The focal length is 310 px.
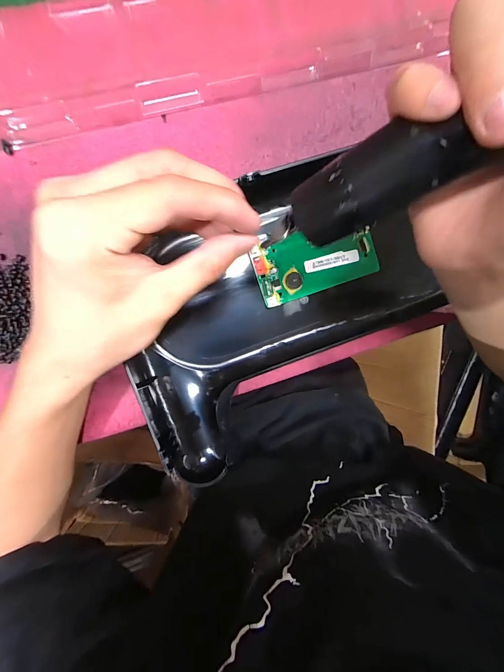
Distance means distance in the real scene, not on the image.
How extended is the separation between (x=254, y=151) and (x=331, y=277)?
126 millimetres

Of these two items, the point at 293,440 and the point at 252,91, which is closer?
the point at 252,91

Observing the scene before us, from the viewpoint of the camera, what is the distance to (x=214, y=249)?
150 millimetres

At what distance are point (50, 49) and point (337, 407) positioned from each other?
0.483m

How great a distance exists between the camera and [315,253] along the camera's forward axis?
0.267m

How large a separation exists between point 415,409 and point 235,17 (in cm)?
64.0

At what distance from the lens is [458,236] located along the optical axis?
0.142 metres

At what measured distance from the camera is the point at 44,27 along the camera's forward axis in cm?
23.6

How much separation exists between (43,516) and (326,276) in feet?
0.952

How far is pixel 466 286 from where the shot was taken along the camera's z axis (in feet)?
0.535

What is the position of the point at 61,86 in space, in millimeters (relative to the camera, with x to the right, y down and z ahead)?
(-148, -193, 239)

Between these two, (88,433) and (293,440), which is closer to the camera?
(88,433)

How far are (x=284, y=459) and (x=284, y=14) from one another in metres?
0.456

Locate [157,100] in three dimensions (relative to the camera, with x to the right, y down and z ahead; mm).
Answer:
(-75, -188, 246)

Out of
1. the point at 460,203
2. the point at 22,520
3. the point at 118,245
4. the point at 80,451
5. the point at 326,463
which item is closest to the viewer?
the point at 118,245

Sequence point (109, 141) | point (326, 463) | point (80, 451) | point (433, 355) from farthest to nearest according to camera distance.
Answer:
point (80, 451) > point (433, 355) > point (326, 463) > point (109, 141)

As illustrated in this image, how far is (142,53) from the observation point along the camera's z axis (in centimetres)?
24.2

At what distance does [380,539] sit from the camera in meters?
0.261

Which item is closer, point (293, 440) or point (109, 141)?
point (109, 141)

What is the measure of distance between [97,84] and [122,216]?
0.687ft

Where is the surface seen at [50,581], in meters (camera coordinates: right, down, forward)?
(-0.145, 0.177, 0.223)

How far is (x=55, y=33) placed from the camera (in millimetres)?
238

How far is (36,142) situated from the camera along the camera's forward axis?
237mm
